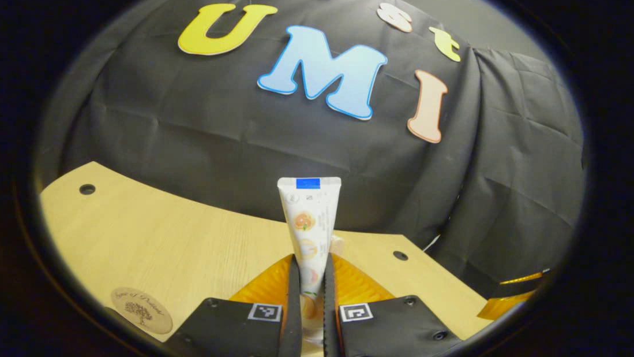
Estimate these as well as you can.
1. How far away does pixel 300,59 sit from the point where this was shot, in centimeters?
roughly 53.4 cm
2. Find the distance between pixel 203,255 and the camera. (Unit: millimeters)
roughly 284 mm
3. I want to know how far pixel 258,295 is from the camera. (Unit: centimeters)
roughly 7.8 cm
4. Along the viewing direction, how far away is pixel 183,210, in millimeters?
roughly 392 mm
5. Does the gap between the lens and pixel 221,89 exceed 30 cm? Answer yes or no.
yes
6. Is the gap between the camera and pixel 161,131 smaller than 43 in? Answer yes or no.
yes
